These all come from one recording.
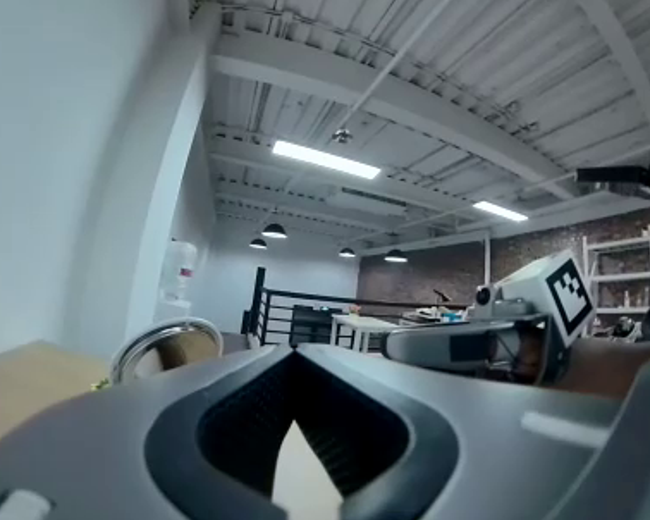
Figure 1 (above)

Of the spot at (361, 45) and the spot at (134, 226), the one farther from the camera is the spot at (361, 45).
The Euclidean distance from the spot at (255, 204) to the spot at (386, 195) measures 2.18 m.
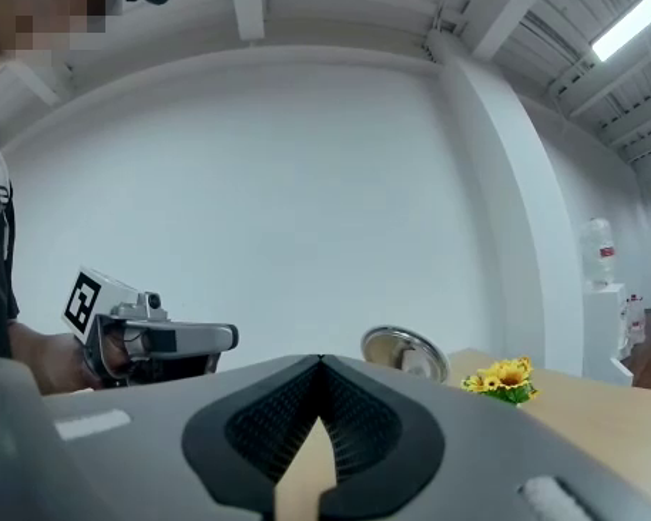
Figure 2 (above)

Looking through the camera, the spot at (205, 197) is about 0.91 m away.
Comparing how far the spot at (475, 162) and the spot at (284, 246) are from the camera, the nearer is the spot at (284, 246).
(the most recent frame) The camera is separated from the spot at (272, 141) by 1.00 m.
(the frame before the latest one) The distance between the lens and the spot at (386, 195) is 4.06 m.
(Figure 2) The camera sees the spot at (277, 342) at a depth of 0.86 m.
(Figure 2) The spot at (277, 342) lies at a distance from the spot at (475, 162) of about 1.52 m.
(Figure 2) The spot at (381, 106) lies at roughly 1.13 m from the camera.
